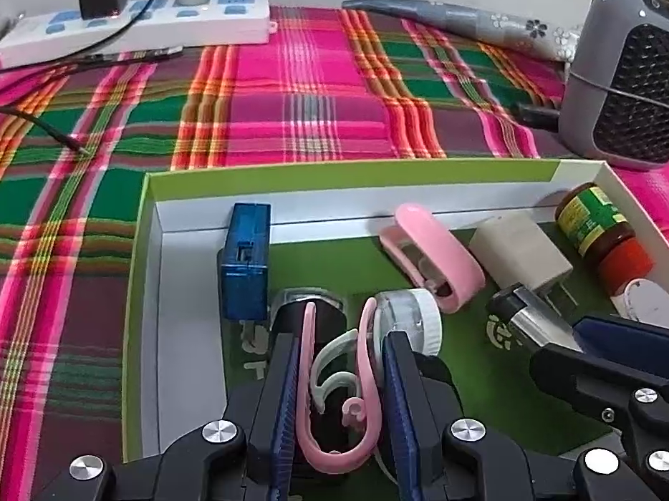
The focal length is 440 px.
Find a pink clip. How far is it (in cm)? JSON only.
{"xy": [455, 280], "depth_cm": 16.5}
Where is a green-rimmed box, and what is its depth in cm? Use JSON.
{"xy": [185, 358], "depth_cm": 15.1}
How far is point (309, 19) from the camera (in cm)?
39.7
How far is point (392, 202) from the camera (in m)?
0.203
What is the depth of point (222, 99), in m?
0.260
